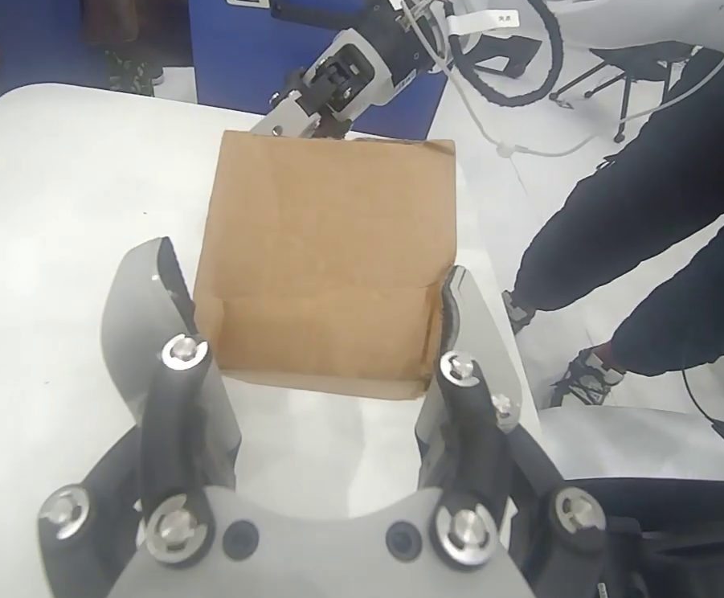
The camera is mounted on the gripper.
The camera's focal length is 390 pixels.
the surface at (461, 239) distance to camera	41 centimeters.
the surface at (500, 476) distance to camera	8 centimeters.
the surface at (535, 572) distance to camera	7 centimeters.
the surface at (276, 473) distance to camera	23 centimeters.
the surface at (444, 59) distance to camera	24 centimeters.
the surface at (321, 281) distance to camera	12 centimeters.
